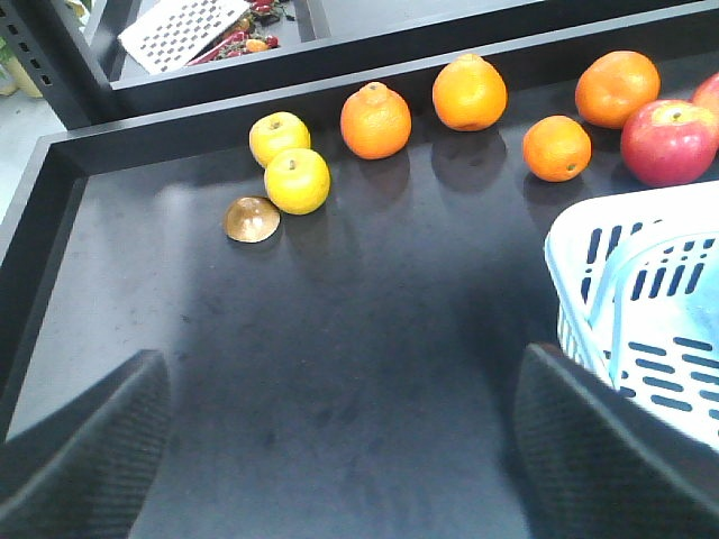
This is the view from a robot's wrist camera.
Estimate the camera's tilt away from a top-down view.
38°
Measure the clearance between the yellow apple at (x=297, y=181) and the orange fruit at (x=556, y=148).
228 mm
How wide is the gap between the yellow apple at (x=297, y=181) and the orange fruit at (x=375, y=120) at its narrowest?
54 mm
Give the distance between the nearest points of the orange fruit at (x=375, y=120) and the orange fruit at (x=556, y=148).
139 mm
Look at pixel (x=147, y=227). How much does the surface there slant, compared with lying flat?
0°
